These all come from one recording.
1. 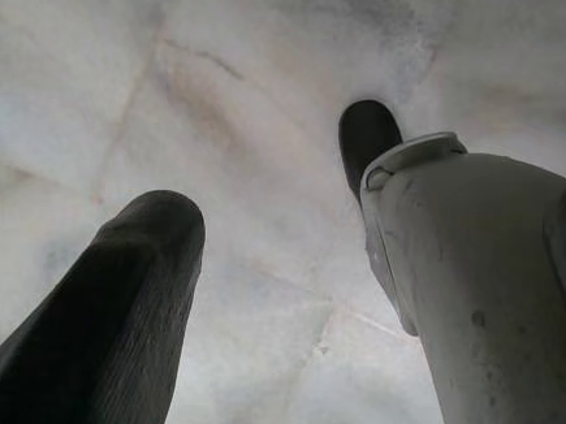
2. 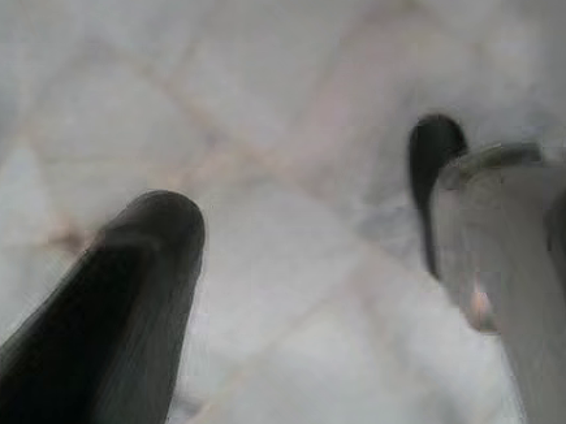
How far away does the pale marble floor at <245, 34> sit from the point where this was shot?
550 millimetres
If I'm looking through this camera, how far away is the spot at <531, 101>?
530 millimetres
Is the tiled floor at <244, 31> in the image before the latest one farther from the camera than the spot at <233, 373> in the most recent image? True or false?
false
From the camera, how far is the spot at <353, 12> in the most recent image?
533 millimetres
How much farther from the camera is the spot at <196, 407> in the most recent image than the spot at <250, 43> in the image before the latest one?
119 millimetres
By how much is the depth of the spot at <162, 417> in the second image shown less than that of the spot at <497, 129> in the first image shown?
440 millimetres
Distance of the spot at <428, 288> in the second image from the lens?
591 millimetres
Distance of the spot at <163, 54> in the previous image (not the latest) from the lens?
545 millimetres
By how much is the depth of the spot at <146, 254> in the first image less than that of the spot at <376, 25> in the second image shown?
456 millimetres
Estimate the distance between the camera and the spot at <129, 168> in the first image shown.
579 millimetres
